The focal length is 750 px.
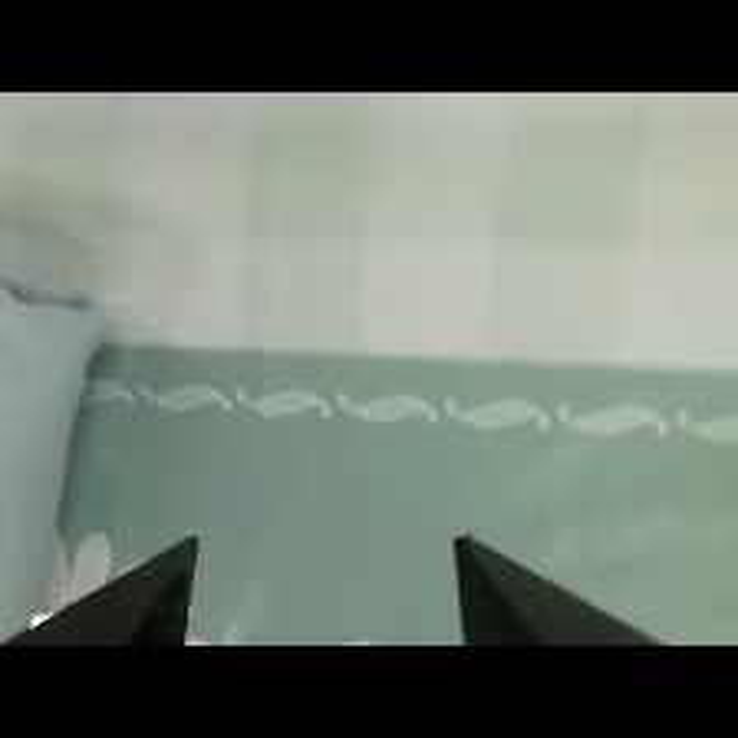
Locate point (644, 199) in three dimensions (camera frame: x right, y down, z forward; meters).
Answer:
(0.101, -0.066, 0.237)

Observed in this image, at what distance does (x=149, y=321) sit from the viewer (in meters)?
0.280

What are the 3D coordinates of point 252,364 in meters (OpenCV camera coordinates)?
(-0.025, -0.017, 0.275)

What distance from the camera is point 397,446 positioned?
0.891 ft

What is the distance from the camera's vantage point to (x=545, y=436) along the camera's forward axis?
26.1cm

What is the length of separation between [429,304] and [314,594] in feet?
0.393

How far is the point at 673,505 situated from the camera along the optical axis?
0.259m

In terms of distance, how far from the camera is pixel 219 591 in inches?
11.79

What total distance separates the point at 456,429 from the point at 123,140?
15.4 cm

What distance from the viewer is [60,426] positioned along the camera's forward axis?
0.290 metres

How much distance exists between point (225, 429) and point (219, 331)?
3.7 cm

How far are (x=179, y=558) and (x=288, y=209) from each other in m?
0.133

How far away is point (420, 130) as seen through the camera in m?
0.240

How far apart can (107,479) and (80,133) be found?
128 millimetres

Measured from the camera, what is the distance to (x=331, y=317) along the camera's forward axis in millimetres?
260

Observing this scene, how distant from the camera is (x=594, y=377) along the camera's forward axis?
0.829 feet

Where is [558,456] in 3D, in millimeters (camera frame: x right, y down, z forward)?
(83, 16, 262)

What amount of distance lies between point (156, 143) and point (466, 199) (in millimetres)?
108
